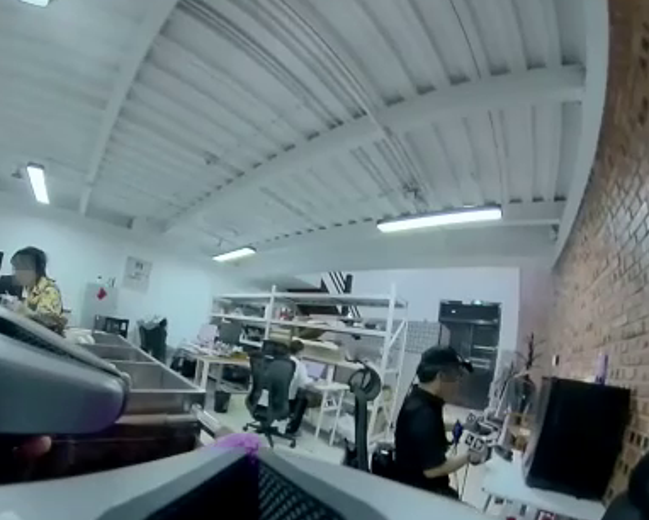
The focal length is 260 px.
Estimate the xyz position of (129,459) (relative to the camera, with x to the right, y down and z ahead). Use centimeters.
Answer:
(-31.9, 33.7, 27.1)

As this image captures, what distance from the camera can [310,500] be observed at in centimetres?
6.0

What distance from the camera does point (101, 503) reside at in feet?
0.101

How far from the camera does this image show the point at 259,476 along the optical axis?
7.8 centimetres

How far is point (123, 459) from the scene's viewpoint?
0.262 metres

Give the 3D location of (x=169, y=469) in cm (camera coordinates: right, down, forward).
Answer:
(-4.8, 6.9, 5.7)

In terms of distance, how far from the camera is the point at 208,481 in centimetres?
5.9

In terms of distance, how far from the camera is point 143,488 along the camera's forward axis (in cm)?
4.3

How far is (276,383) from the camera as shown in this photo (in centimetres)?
221.1

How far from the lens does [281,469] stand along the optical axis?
0.074 m

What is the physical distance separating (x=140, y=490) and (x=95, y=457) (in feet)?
1.430

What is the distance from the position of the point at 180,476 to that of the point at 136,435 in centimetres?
42.5

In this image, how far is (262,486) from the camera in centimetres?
7.7

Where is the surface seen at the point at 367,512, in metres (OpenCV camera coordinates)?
(0.017, 0.071, 0.054)
